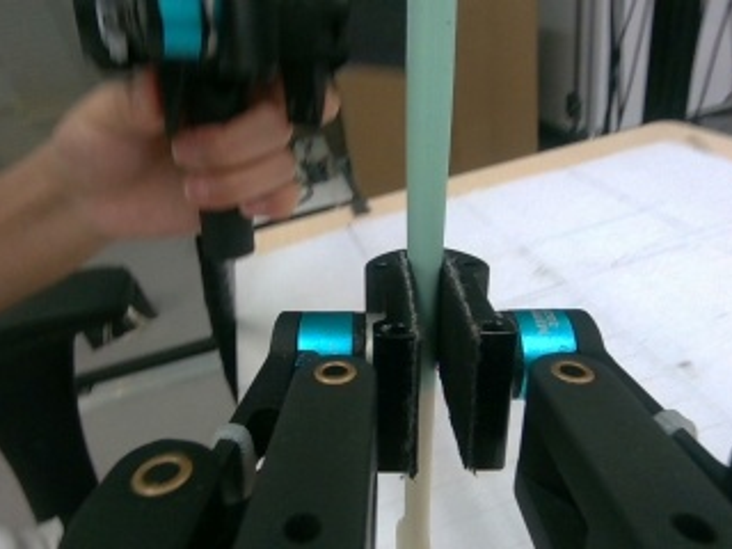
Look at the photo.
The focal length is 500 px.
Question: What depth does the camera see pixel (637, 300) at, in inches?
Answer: 13.3

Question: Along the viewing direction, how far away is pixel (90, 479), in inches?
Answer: 18.0

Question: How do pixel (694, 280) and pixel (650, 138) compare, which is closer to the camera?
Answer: pixel (694, 280)

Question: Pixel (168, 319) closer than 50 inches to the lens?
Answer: no

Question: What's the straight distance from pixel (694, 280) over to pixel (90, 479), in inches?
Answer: 20.9

